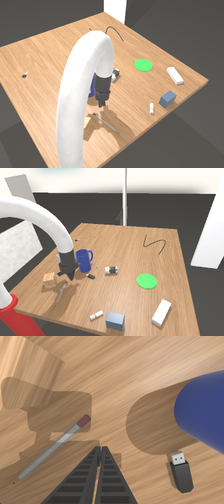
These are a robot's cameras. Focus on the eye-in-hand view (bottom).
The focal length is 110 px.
Question: Figure out whether point (88, 376) or the block at (26, 373) is nearer the camera.
[A] the block at (26, 373)
[B] point (88, 376)
Answer: [A]

Question: Between the pencil at (54, 447) and the block at (26, 373), how far is it?
[A] 8 centimetres
[B] 13 centimetres
[C] 5 centimetres
Answer: [A]

Question: Find the depth of point (199, 401).
[A] 8 centimetres
[B] 5 centimetres
[C] 13 centimetres
Answer: [A]

Question: what depth is the plug at (181, 472) at
[A] 23 centimetres
[B] 12 centimetres
[C] 6 centimetres
[D] 3 centimetres
Answer: [B]

